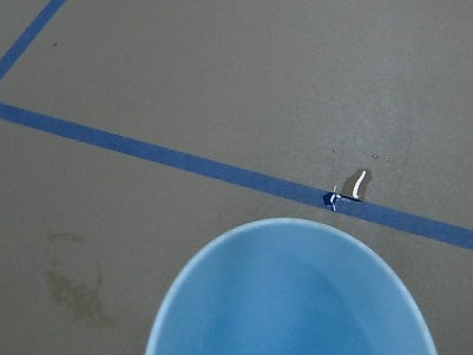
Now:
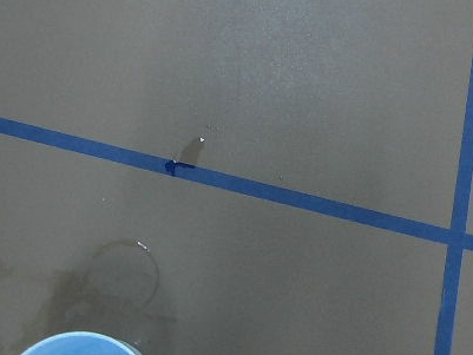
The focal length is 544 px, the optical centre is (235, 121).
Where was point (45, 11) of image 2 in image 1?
[181, 38]
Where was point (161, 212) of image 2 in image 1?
hidden
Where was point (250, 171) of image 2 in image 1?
[438, 213]
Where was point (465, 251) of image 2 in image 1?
out of view
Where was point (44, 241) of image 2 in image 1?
[161, 282]
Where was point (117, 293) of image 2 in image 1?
out of view
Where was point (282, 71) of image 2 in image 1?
[462, 103]
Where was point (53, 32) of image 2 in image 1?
[189, 57]
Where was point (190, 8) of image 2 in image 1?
[343, 40]
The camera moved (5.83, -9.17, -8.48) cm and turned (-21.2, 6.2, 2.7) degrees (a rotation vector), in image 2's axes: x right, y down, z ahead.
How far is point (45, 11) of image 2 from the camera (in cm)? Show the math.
Match in image 1: (181, 38)
Lens distortion: small
With the camera's turn undone = (181, 38) rotated by (21.2, -6.2, -2.7) degrees = (98, -191)
Parallax in y = -191 − 11 = -202 px
Pixels from centre = -191 − 121 = -312 px
Depth = (focal length × move down − pixels from centre × move ahead) / parallax = (544 × (-9.17) − (-312) × (-8.48)) / (-202) = (-4988.48 − 2645.76) / (-202) = -7634.24 / (-202) = 37.8 cm
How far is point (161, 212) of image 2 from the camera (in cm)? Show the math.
Match in image 1: hidden, so can't triangulate
Depth by eye ≈ 34.2 cm
